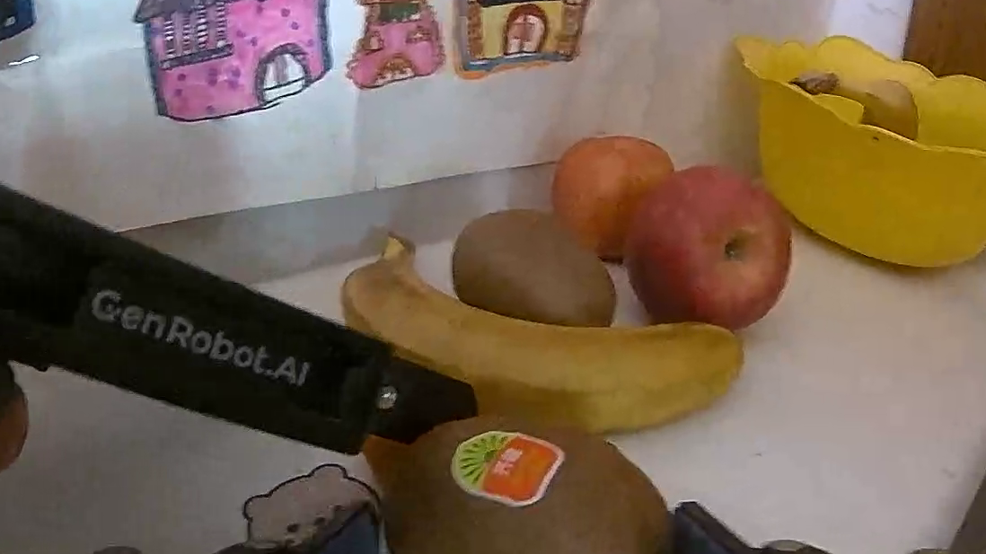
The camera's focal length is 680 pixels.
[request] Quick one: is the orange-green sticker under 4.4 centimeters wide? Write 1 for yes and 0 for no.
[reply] 1
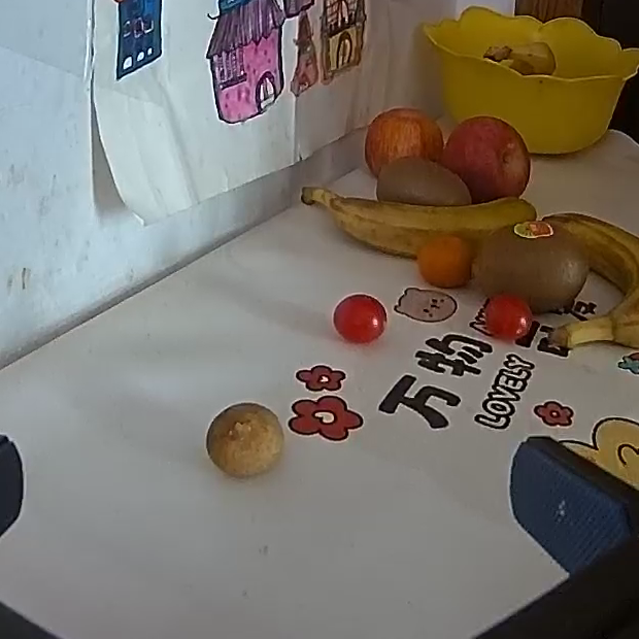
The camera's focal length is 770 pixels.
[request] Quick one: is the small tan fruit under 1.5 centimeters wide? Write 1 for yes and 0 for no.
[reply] 0
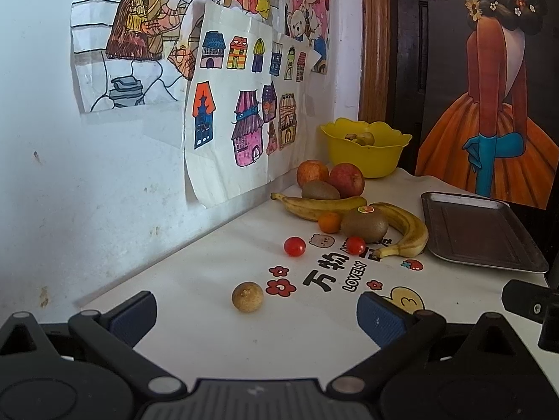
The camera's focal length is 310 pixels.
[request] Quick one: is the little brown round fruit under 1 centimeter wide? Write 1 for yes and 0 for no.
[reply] 0
